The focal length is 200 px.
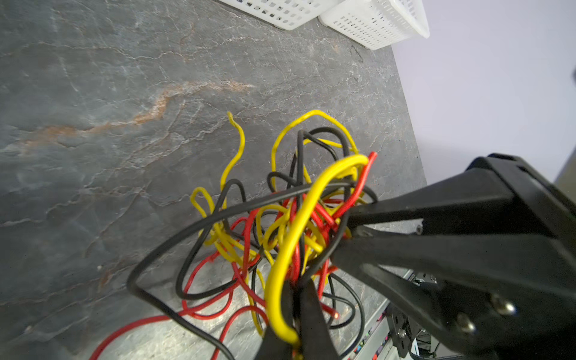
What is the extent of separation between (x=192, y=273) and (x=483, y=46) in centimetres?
72.8

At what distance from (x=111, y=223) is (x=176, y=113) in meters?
0.089

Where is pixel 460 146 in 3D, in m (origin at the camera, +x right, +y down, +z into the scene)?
(0.440, -0.074, 0.529)

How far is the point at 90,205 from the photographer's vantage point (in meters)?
0.126

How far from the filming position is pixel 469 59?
1.659ft

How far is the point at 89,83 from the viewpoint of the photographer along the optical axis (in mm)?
137

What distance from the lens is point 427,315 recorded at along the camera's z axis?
0.093m

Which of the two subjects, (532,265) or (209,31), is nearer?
(532,265)

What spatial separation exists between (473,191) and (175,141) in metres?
0.193

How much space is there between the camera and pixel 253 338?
6.87 inches

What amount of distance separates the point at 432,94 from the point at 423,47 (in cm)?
12.6

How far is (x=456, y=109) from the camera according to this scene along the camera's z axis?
0.529 metres

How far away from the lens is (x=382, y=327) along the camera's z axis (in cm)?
29.7

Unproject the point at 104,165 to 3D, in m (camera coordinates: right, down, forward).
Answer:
(-0.124, -0.007, 0.134)

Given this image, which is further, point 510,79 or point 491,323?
point 510,79

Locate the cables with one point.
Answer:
[306, 212]

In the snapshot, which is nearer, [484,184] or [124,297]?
[484,184]

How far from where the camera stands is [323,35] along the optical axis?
34.2 centimetres
